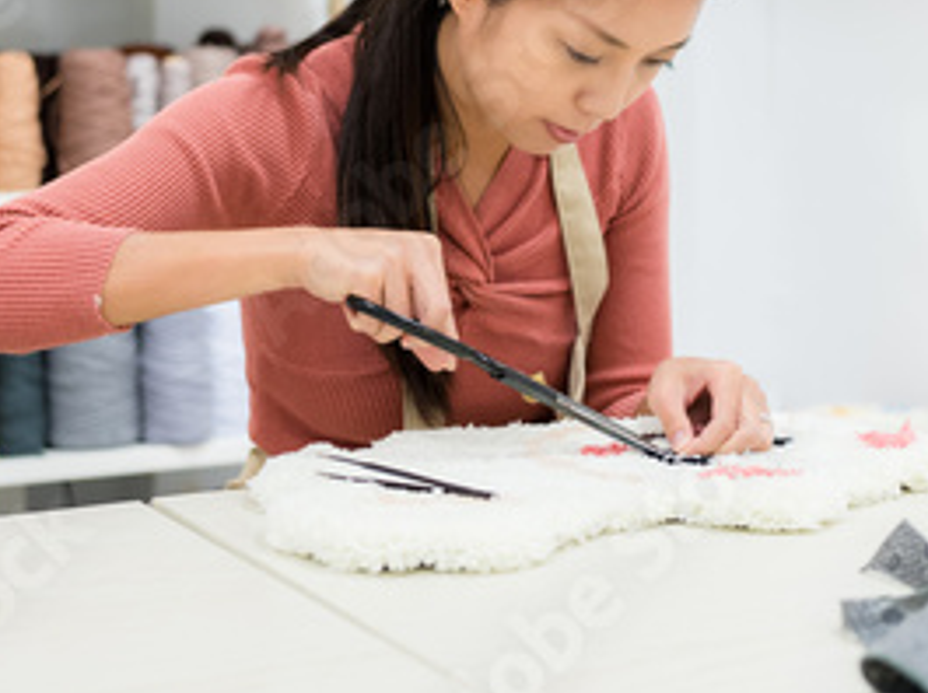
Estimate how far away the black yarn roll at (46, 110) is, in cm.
244.1
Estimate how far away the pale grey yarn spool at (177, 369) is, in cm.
246.9
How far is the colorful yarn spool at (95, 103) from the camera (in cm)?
242.0
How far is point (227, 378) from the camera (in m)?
2.508
